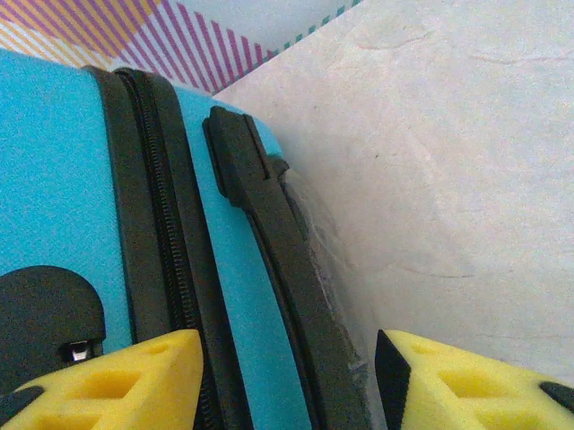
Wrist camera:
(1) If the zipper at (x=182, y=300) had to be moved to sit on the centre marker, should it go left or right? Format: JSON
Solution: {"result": "right"}
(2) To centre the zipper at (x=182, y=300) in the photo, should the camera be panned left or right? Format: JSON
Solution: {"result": "left"}
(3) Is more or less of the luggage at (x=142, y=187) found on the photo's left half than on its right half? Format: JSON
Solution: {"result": "more"}
